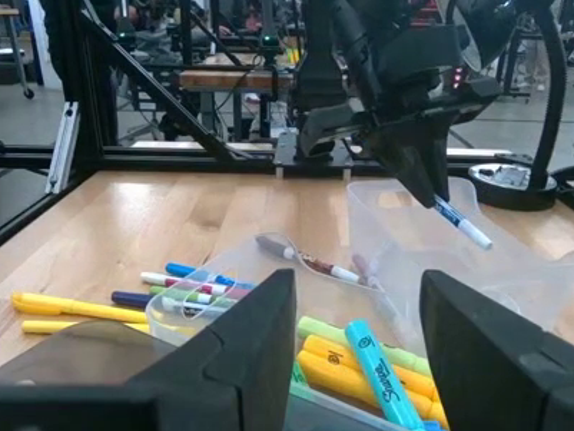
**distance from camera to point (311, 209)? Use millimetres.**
633 millimetres

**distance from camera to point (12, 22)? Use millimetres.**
3966 millimetres

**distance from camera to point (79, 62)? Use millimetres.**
676 millimetres

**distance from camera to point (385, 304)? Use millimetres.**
407 millimetres

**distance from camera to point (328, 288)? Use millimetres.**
446 millimetres

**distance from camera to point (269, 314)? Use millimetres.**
82 millimetres

